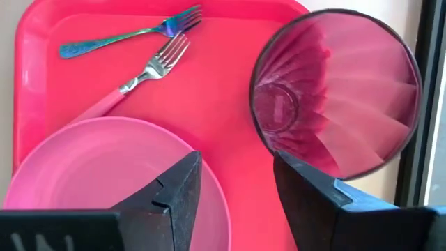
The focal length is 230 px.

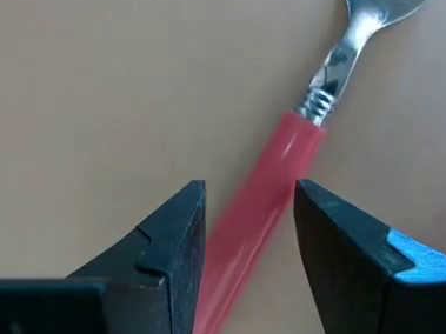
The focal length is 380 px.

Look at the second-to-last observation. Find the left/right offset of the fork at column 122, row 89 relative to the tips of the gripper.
129 millimeters to the left
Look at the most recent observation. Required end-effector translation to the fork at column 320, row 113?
20 millimeters to the right; 21 millimeters up; 17 millimeters forward
